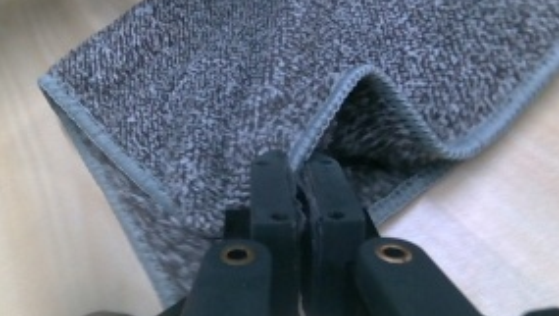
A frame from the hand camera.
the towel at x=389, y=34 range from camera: 15 cm
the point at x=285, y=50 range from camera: 16 cm
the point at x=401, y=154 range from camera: 11 cm
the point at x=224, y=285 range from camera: 6 cm
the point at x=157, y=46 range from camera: 17 cm
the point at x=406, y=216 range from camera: 10 cm
